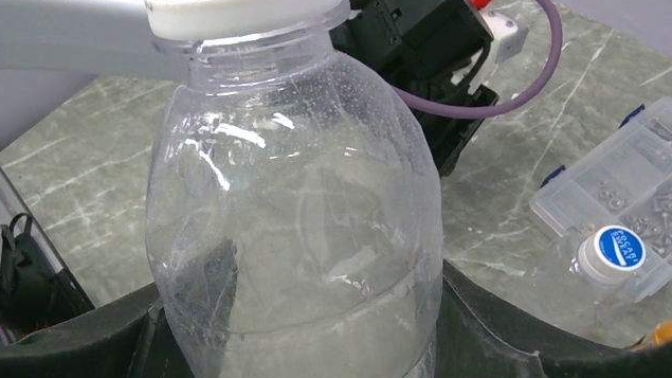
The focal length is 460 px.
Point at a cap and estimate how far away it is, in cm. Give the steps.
Position in the image: (612, 250)
Opposite edges: (587, 274), (636, 235)
Span in pixels = sqrt((636 - 587)**2 + (274 - 235)**2) = 63 px
Physical span ~ 3.6 cm
Distance from the camera = focal length * physical span / span in pixels = 460 * 3.6 / 63 = 26.3 cm
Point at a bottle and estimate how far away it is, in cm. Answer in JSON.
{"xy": [294, 223], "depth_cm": 8.4}
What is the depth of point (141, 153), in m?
0.628
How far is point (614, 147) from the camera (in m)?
0.485
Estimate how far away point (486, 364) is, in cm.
7.3
